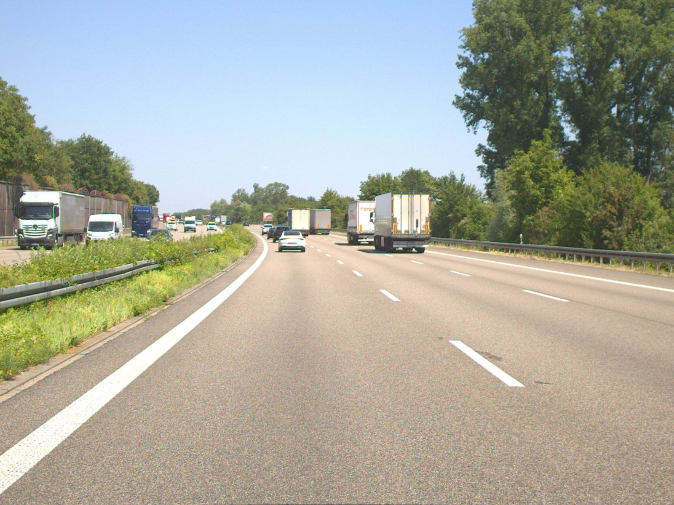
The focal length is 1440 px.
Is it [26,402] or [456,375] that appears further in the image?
[456,375]

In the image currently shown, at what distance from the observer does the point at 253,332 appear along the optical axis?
70.2 feet

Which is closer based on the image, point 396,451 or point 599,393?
point 396,451

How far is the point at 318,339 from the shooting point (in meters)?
20.1

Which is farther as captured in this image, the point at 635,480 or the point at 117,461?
the point at 117,461

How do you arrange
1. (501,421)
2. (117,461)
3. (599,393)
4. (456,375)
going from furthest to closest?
(456,375) → (599,393) → (501,421) → (117,461)

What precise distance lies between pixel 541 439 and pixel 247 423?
237cm

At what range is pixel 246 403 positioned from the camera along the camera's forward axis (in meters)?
12.7

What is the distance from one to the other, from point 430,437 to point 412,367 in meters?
5.55

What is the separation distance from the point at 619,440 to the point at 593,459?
102 centimetres

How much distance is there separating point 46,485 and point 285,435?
249 centimetres

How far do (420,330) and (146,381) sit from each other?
819 cm

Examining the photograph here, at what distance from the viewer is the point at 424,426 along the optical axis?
1128cm

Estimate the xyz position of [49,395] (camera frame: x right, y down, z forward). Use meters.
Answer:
(-2.65, 1.31, 13.28)

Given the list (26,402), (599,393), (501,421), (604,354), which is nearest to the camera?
(501,421)

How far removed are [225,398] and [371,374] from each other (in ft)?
8.60

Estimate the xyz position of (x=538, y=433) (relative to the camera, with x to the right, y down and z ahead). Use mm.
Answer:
(1518, 1361, 10923)

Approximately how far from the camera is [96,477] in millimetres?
8869

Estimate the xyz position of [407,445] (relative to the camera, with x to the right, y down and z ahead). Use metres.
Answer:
(0.51, 1.37, 10.28)

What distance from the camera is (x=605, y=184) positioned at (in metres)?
80.0

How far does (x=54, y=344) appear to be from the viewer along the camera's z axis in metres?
16.6

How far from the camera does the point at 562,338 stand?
20656mm

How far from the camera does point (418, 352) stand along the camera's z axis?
1803 cm
